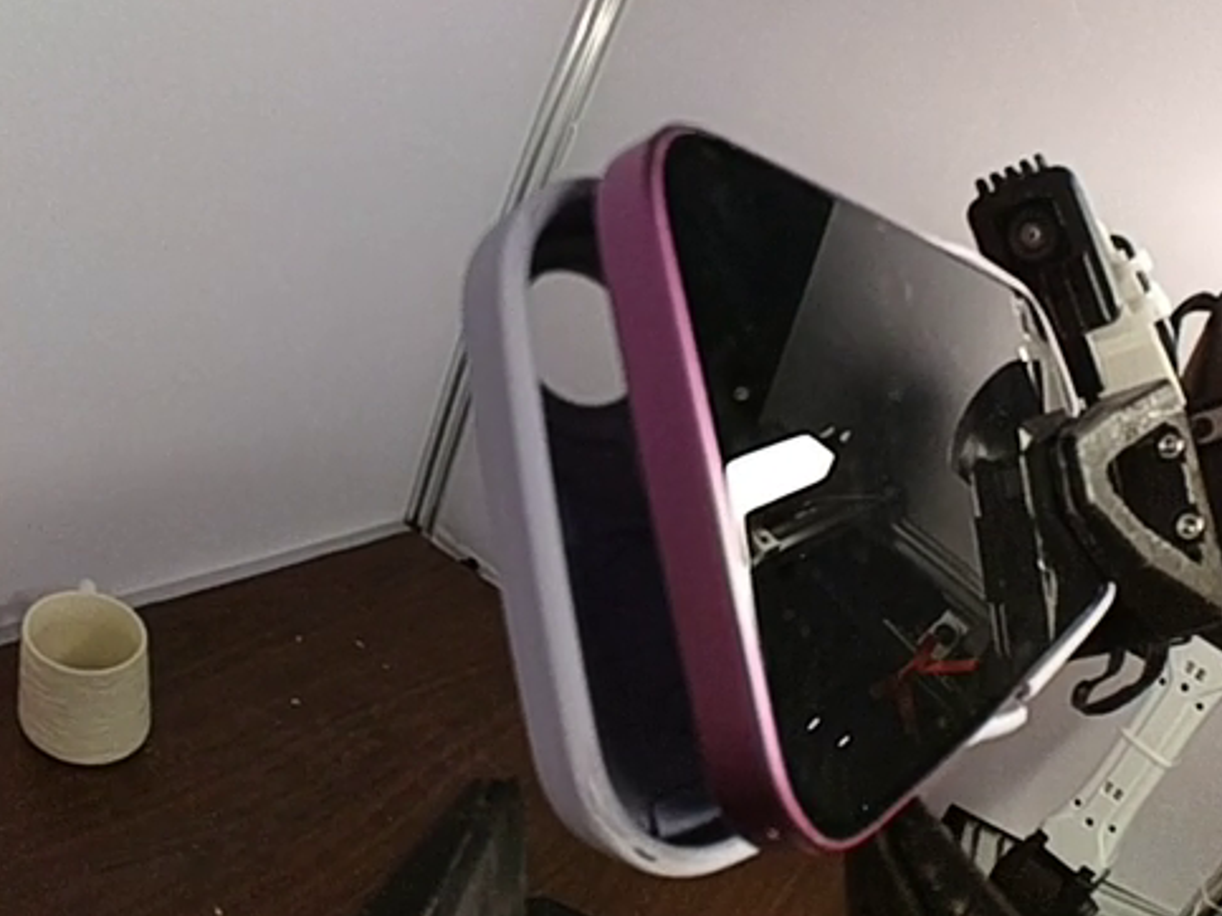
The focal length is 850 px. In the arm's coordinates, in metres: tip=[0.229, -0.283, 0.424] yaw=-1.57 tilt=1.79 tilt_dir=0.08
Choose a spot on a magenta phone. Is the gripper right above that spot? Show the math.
Magenta phone: at (810, 345)
Where the gripper would land: (688, 819)
Offset right in the picture: about -0.008 m, ignoring height (the point only appears right of the landing spot because of the viewpoint)
Offset up in the picture: about 0.005 m
Picture right, in the arm's axes = (cos(yaw), sin(yaw)) = (cos(-1.57), sin(-1.57)) = (0.001, -1.000)
Picture up, in the arm's axes = (-sin(yaw), cos(yaw)) = (1.000, 0.001)
Move = offset right * picture right + offset up * picture up = -0.008 * (0.001, -1.000) + 0.005 * (1.000, 0.001) = (0.005, 0.008) m
New position = tip + move = (0.229, -0.283) + (0.005, 0.008) = (0.234, -0.275) m
Length of the move = sqrt(0.005^2 + 0.008^2) = 0.009 m
Lined up (within 0.02 m)? 0.009 < 0.02, so yes
